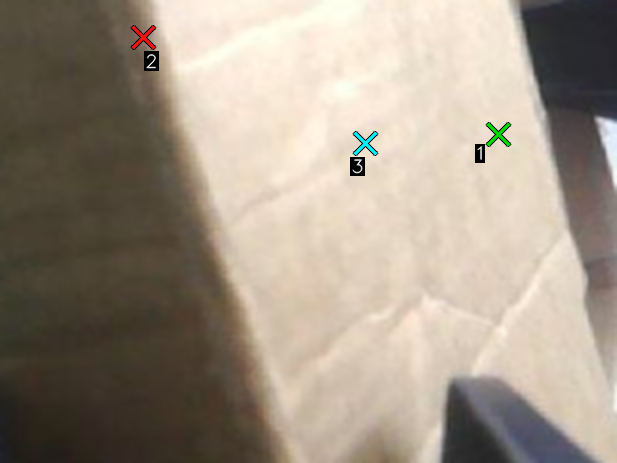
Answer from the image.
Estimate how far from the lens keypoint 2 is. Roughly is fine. 96 millimeters.
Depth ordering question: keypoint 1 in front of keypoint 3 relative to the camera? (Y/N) N.
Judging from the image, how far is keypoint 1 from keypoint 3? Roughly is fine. 71 millimeters.
